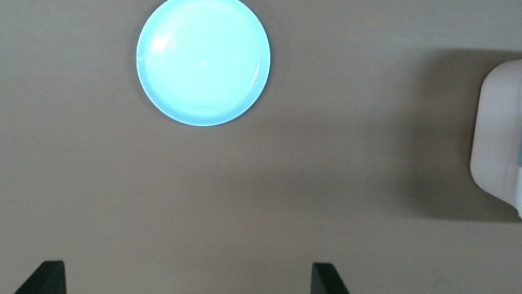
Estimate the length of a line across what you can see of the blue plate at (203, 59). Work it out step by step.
Physical span ~ 18.7 cm
Edges: (136, 58), (270, 58)
Span in the image = 270 - 136 = 134 px
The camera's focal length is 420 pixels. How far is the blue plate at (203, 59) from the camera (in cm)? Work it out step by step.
Depth = focal length * physical span / span in the image = 420 * 18.7 / 134 = 58.6 cm
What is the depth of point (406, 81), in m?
0.606
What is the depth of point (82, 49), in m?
0.589
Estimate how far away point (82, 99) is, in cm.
59.8
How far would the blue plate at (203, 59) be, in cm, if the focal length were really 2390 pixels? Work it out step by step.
Depth = focal length * physical span / span in the image = 2390 * 18.7 / 134 = 333.5 cm
